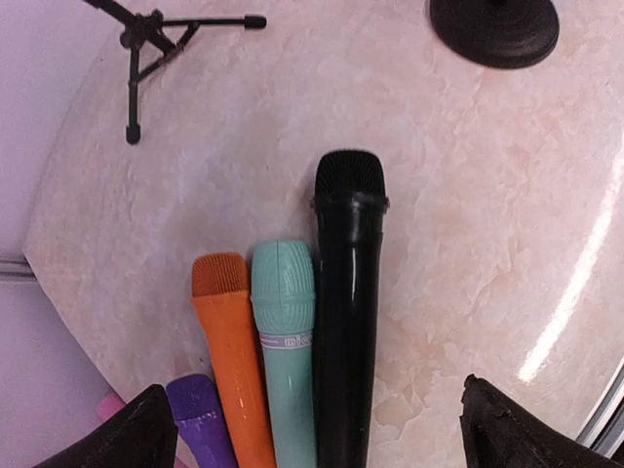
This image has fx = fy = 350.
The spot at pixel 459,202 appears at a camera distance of 21.9 cm.
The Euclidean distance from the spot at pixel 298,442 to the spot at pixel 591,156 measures 28.9 cm.
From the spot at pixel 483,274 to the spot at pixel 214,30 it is 34.7 cm.
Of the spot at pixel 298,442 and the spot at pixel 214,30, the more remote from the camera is the spot at pixel 214,30.
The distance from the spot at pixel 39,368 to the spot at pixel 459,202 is 49.1 cm.
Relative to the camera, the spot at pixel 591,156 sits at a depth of 18.4 cm.
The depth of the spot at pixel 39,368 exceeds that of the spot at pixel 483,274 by 10.6 cm.
